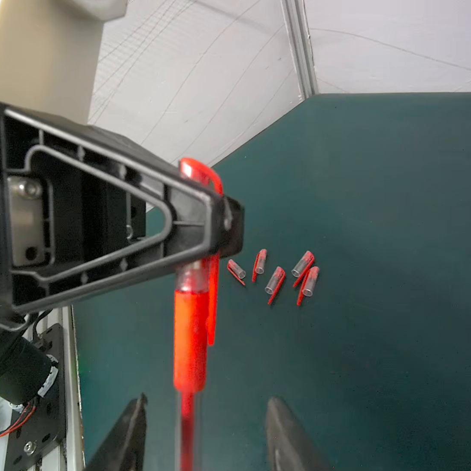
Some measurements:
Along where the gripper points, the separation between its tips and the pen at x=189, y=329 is 0.006 m.
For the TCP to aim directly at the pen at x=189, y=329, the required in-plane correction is 0.004 m to the left and 0.029 m up.
